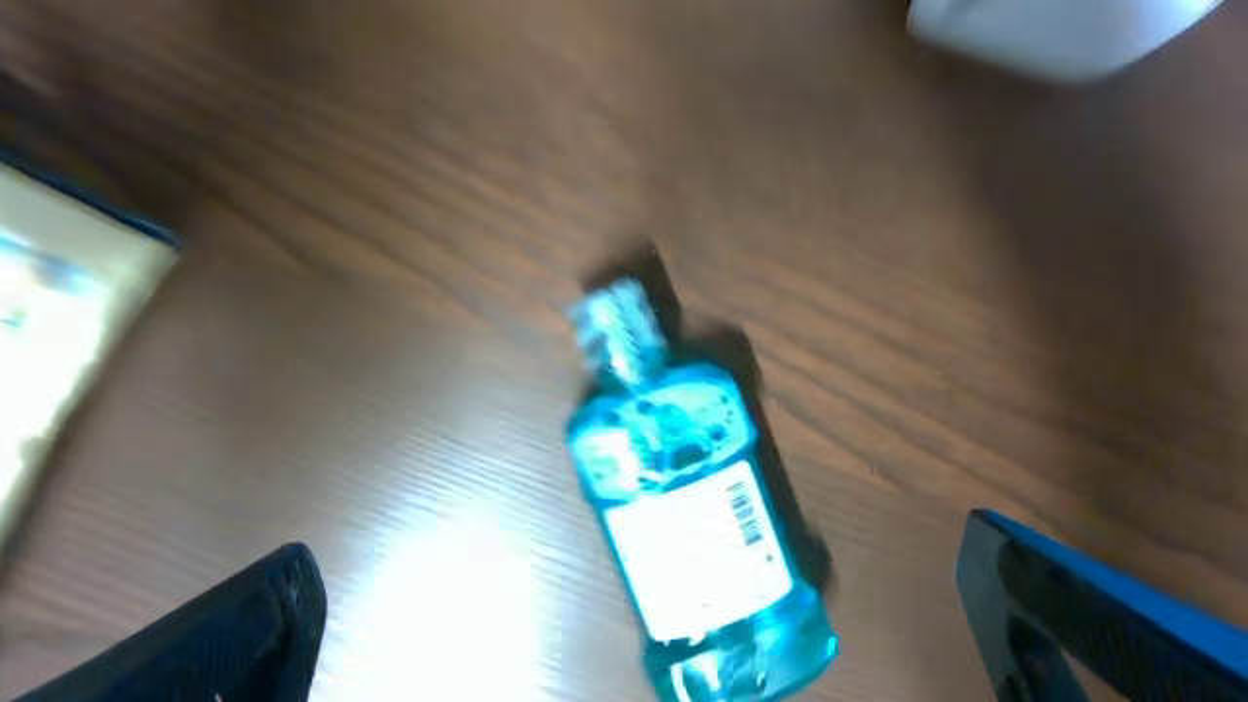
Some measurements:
Find the true width of the white barcode label at x=695, y=539. Tell me briefly.
Looks like 2.3 in.

Q: distance between the white barcode label at x=695, y=539 and the teal mouthwash bottle at x=660, y=429? Tell me briefly.
~1.7 in

Looking at this photo, what's the depth of the white barcode label at x=695, y=539? Answer in a sentence.
I'd estimate 9.3 in.

what is distance of the teal mouthwash bottle at x=660, y=429 to the camera
Answer in a sentence.
The depth is 9.3 in.

